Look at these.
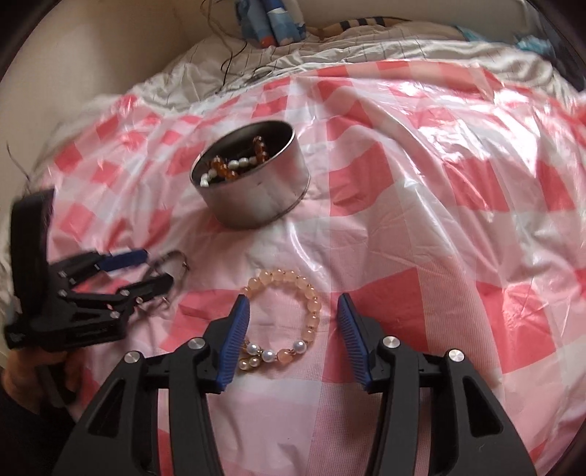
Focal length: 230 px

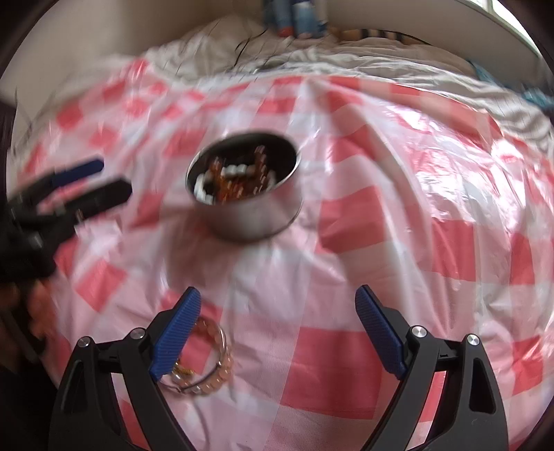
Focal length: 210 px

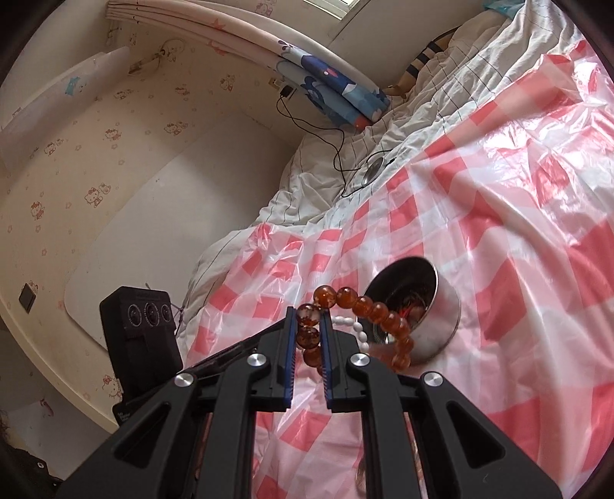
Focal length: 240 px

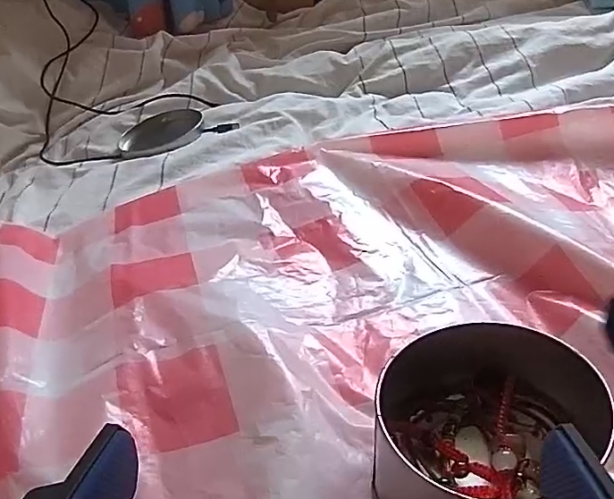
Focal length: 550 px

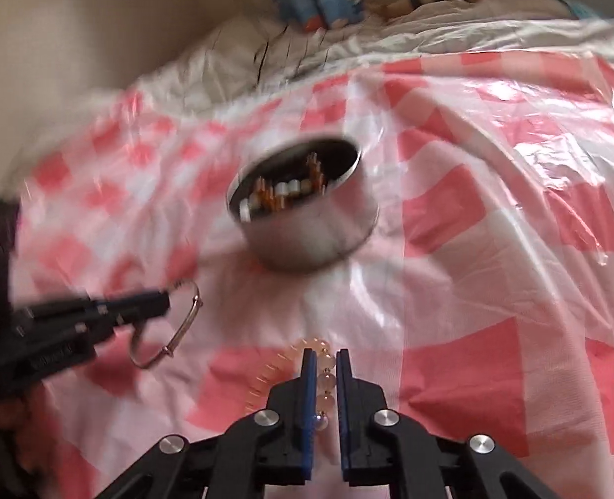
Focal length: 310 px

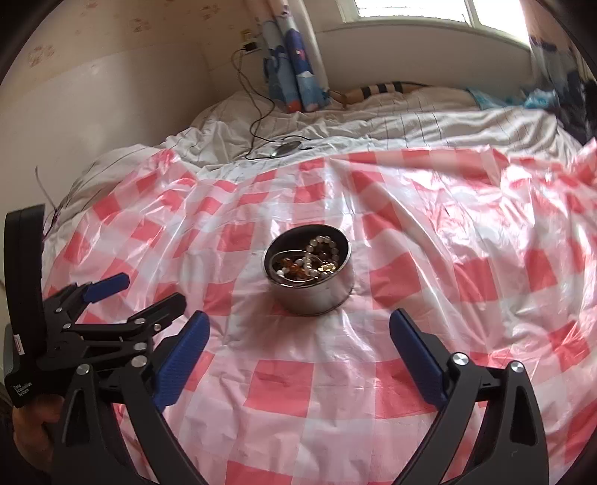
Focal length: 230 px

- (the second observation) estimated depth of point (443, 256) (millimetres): 130
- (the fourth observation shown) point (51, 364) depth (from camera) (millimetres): 294
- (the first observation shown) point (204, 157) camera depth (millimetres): 199
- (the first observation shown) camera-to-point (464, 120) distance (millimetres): 169
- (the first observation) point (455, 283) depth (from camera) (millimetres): 74
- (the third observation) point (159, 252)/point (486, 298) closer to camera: point (486, 298)
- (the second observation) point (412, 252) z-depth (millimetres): 133
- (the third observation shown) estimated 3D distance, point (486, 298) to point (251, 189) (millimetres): 1031
